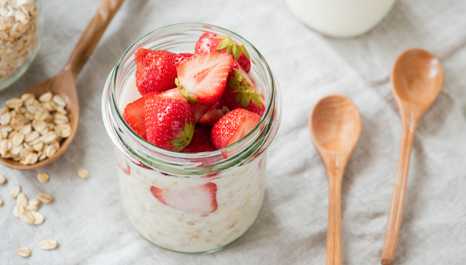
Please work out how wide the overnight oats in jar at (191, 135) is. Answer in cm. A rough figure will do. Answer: It's about 8 cm across.
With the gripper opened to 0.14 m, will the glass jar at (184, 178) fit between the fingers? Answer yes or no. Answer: Yes
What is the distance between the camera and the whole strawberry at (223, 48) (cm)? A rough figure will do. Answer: Estimated at 28 cm.
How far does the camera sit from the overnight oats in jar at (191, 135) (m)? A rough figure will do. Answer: It's roughly 0.26 m from the lens.
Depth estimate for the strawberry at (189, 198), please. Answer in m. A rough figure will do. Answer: Estimated at 0.28 m.
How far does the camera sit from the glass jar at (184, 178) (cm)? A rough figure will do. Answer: It's roughly 27 cm from the lens.
